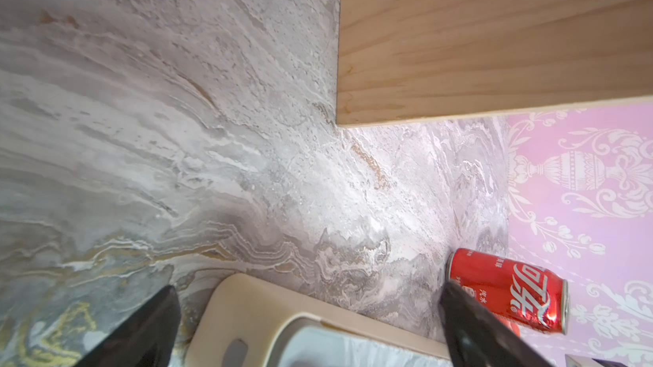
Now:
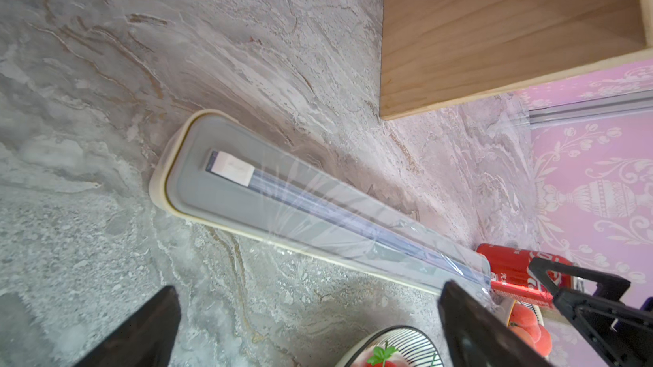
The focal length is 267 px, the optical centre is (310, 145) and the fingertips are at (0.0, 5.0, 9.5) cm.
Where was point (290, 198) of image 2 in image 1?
out of view
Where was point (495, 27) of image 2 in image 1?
out of view
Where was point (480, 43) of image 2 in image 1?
[498, 21]
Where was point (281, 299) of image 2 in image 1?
out of view
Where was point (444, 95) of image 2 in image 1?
[434, 106]
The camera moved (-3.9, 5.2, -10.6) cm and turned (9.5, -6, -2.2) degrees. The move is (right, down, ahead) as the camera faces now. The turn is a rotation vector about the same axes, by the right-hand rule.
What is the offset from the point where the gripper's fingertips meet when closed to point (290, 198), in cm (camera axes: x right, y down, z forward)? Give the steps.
Same point in image 1: out of view, so can't triangulate
Depth ≈ 15.8 cm
Right of the camera ≈ -1.2 cm
Down from the camera ≈ 2.9 cm
Offset = (right, down, depth) - fingertips = (-1.2, 2.9, 15.8) - (0.0, 5.0, 9.5) = (-1.2, -2.1, 6.3) cm
If I closed now, would that point be between the fingertips? no
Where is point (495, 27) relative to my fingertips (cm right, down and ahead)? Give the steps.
Same point in image 1: out of view, so can't triangulate
Depth ≈ 23.1 cm
Right of the camera ≈ 16.0 cm
Down from the camera ≈ -9.6 cm
Offset = (right, down, depth) - fingertips = (16.0, -9.6, 23.1) - (0.0, 5.0, 9.5) = (16.0, -14.6, 13.6) cm
If I closed now, would that point be between the fingertips? no
